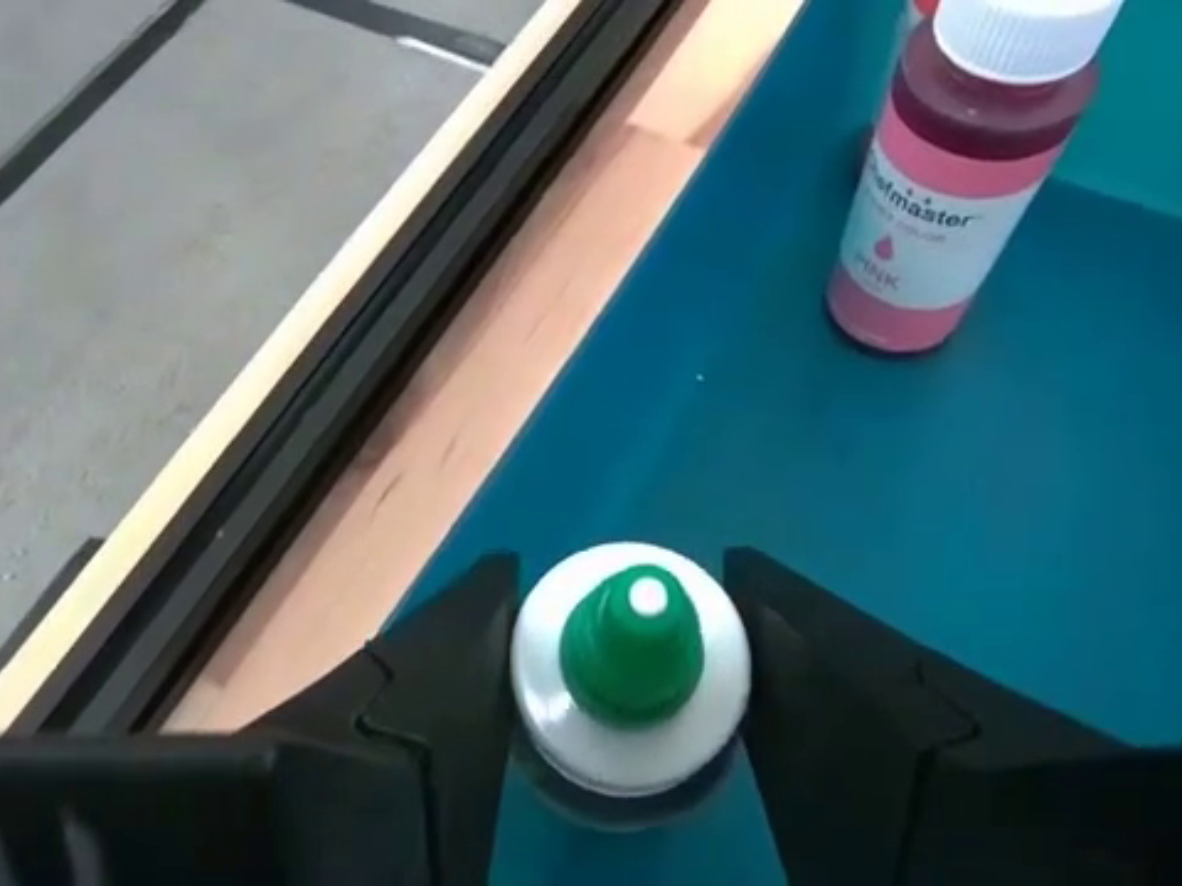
the green-topped food coloring bottle physical width ... 1.0 inches
red bottles position in the image ... 956,173
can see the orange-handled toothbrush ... No
white cap in view ... Yes
